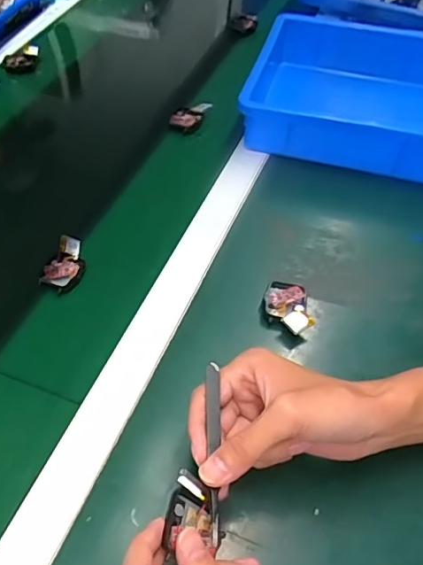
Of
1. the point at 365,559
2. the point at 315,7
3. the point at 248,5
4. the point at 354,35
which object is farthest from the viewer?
the point at 248,5

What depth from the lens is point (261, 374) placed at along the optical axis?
332 mm

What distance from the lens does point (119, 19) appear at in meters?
1.425

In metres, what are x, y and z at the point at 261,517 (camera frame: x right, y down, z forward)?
(0.035, 0.170, 0.339)

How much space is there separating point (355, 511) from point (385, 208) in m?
0.360

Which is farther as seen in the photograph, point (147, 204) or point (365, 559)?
point (147, 204)

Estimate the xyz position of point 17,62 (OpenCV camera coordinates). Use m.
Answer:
(-0.296, -0.320, 0.764)

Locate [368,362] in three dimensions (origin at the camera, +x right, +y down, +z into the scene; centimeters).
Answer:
(13.5, 7.5, 44.8)

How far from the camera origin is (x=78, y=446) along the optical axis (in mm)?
579

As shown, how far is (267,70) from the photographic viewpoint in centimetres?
79.8

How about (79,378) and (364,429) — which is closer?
(364,429)

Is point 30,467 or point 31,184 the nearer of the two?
point 30,467

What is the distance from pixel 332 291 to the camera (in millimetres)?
498

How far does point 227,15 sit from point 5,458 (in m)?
1.778

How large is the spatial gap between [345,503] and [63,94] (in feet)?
8.623

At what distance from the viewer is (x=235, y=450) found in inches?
11.50

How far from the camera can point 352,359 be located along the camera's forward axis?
17.69 inches

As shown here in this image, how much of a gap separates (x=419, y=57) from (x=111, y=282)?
538 mm

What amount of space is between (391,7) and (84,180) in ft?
2.534

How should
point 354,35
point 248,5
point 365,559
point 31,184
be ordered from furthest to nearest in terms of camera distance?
1. point 248,5
2. point 31,184
3. point 354,35
4. point 365,559

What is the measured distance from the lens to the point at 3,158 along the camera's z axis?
1228 millimetres

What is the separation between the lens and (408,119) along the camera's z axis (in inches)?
31.33

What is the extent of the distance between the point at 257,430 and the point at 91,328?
213mm
